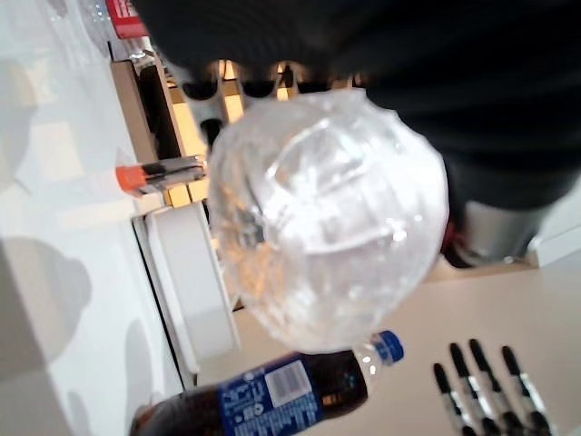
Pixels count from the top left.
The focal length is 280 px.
the spot at (479, 206) observed depth	8.1 cm
the spot at (286, 372) camera range	24.8 cm
the spot at (19, 382) rearward offset from the spot at (275, 35)	6.5 cm
the spot at (23, 408) vs the spot at (180, 238) nearer	the spot at (23, 408)
